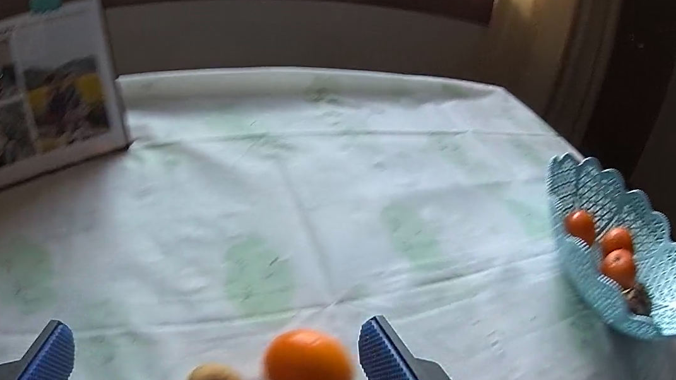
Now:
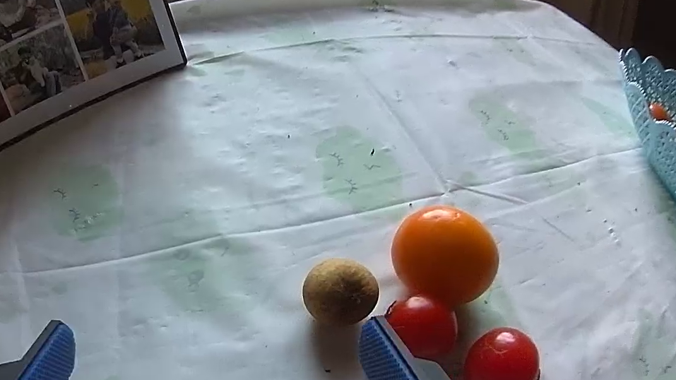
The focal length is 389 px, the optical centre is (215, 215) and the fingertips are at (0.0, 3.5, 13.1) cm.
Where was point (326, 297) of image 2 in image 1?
out of view
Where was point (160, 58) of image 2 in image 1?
[107, 139]
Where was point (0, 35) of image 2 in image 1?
out of view
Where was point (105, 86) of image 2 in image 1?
[55, 161]
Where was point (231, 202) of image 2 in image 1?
[143, 297]
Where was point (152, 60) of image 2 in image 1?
[99, 140]
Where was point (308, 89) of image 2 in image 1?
[231, 189]
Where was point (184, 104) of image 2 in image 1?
[120, 192]
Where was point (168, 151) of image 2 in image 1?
[100, 240]
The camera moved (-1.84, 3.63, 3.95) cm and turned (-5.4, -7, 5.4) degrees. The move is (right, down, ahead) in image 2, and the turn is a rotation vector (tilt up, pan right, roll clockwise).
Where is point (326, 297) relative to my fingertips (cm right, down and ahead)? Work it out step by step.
Same point in image 1: out of view, so can't triangulate
Depth by eye ≈ 13.0 cm
Right of the camera ≈ 3.9 cm
Down from the camera ≈ 2.8 cm
From the fingertips = (right, down, depth) − fingertips = (3.9, 2.8, 13.0) − (0.0, 3.5, 13.1) = (3.9, -0.7, -0.1) cm
If I closed now, would that point be between the fingertips? maybe
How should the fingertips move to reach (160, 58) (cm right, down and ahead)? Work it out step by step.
Same point in image 1: (107, 139)
Lens distortion: too large to triangulate
Depth by eye ≈ 29.8 cm
Right of the camera ≈ -4.5 cm
Down from the camera ≈ -12.9 cm
From the fingertips = (right, down, depth) − fingertips = (-4.5, -12.9, 29.8) − (0.0, 3.5, 13.1) = (-4.5, -16.4, 16.7) cm
If I closed now, would that point be between the fingertips? no
